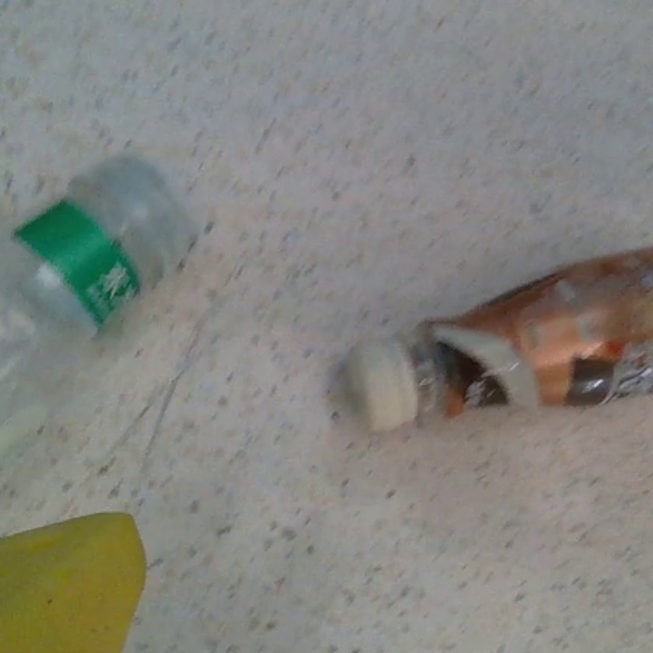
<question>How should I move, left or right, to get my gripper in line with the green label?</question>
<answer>Easy: left.</answer>
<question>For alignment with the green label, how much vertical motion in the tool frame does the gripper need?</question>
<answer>You need 1.9 cm up.</answer>
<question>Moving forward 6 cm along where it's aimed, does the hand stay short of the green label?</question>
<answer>Yes</answer>
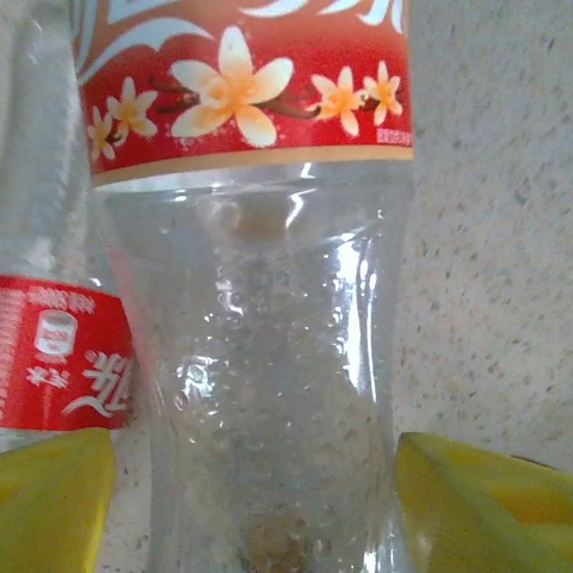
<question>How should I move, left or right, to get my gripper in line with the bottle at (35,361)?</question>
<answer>Easy: left.</answer>
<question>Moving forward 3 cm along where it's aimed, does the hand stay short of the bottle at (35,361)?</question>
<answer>Yes</answer>
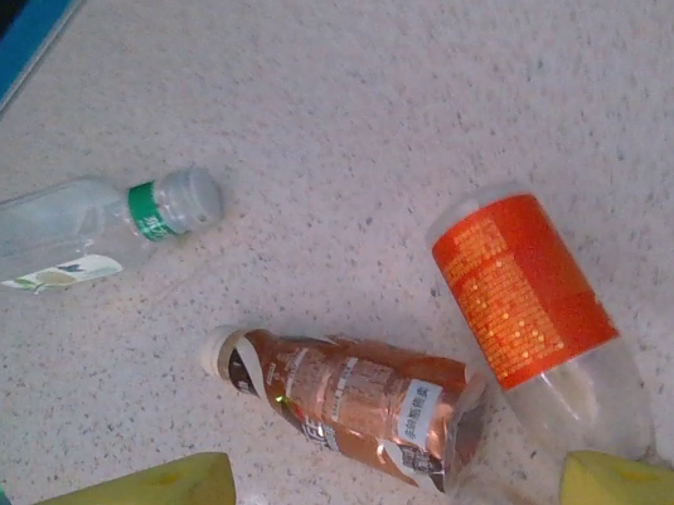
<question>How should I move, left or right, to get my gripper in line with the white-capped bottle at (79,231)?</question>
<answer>Easy: left.</answer>
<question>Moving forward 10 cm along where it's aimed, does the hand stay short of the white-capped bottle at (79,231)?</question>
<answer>Yes</answer>
